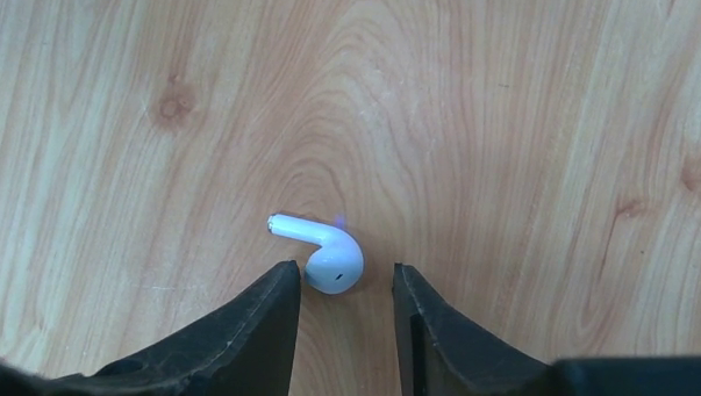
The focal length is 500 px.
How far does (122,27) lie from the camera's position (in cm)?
16.0

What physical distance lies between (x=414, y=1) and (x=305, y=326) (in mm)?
104

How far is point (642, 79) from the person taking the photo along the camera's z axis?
14.4 cm

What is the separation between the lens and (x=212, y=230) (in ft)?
0.515

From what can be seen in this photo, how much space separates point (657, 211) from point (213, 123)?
137 mm

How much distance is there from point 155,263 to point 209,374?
0.097 meters

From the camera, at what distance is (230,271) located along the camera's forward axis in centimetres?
15.6

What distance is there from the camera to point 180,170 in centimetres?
15.8

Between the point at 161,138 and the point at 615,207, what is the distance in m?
0.140

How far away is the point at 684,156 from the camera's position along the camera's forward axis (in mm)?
143

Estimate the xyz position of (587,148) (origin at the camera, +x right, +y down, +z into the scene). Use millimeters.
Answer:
(70, -15, 146)

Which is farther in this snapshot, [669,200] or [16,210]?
[16,210]

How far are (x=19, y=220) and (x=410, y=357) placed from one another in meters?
0.135

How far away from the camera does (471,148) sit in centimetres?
14.9

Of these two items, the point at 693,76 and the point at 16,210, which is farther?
the point at 16,210

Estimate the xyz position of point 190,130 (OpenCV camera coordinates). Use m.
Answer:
(-0.050, -0.021, 0.158)

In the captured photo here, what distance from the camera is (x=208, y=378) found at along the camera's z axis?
69 mm

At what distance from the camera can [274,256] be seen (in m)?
0.155

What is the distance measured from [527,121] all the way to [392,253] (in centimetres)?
5.6

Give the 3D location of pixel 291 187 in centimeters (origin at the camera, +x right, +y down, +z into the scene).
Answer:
(-1.8, -0.3, 15.4)
